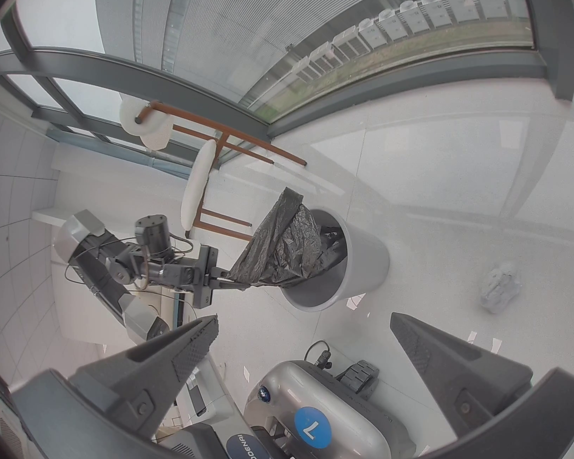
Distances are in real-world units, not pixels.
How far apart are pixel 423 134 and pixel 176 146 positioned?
2.427m

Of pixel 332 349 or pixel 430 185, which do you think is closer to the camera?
pixel 430 185

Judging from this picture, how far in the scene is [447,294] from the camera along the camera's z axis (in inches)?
12.46

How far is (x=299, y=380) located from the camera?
1.147ft

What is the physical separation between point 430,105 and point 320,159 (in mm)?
478

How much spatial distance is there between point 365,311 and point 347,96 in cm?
80.5

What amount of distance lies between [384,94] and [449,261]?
616mm

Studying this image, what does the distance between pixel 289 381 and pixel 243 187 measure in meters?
1.305

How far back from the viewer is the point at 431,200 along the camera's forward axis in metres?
0.384

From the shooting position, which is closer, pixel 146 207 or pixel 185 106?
pixel 185 106

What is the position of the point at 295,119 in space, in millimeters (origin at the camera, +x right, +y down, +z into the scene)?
(39, -599, 907)

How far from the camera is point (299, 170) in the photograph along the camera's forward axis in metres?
0.869

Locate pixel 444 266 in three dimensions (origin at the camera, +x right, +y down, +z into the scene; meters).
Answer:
(0.369, 0.089, 0.337)

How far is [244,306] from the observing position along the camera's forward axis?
42.58 inches

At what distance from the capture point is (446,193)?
0.355m

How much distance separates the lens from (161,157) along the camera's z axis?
7.623ft

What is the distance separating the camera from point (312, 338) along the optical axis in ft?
2.034

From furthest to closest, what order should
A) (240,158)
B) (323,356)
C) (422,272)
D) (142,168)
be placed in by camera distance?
(142,168)
(240,158)
(323,356)
(422,272)

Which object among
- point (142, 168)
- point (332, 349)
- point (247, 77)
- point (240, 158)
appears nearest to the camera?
point (332, 349)

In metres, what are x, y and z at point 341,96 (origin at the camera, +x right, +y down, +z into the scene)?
(0.223, -0.573, 0.656)

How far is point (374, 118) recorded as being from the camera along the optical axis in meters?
0.564

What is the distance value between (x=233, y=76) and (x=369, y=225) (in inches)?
37.52
